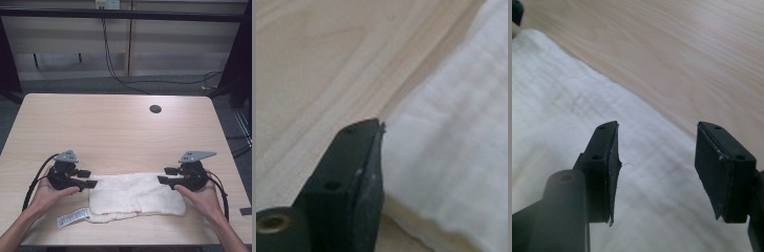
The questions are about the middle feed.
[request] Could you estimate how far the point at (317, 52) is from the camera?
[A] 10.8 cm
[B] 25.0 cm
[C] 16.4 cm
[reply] [C]
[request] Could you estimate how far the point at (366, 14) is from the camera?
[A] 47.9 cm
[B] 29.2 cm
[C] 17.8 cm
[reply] [C]
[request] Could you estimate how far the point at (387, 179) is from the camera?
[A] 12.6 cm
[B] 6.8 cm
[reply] [A]
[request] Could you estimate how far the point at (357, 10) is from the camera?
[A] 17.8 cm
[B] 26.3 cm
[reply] [A]
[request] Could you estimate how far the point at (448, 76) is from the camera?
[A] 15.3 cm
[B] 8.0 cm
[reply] [A]
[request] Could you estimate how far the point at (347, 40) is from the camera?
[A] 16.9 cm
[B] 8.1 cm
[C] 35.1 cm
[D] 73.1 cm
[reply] [A]
